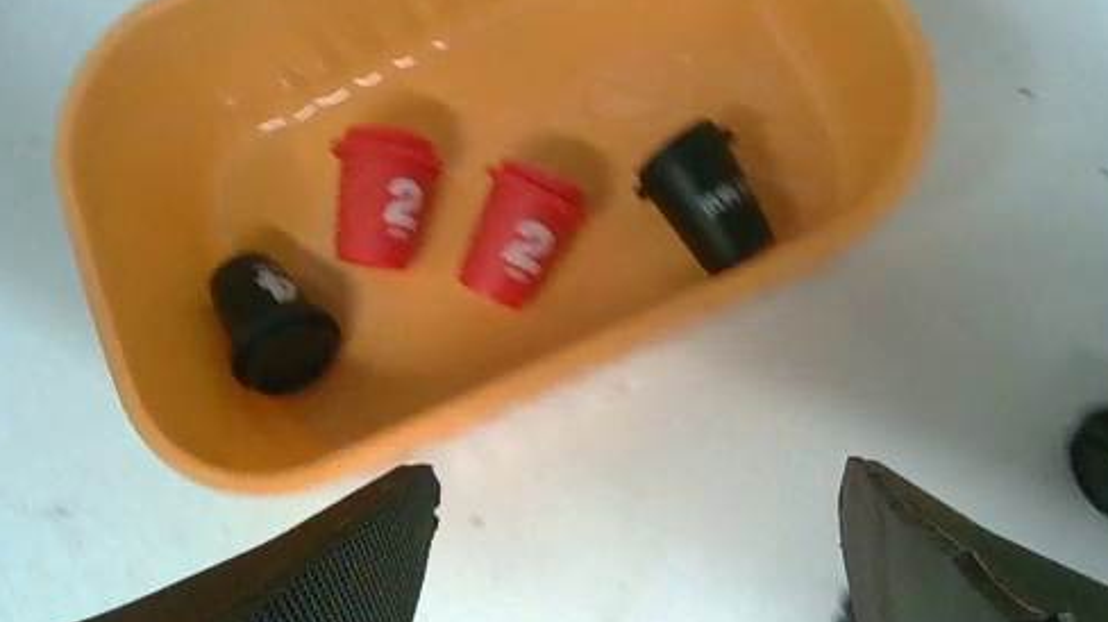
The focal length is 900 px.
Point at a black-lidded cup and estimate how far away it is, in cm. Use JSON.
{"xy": [693, 178], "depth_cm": 27.3}
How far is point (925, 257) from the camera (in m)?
0.29
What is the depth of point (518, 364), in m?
0.30
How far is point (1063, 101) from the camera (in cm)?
29.7
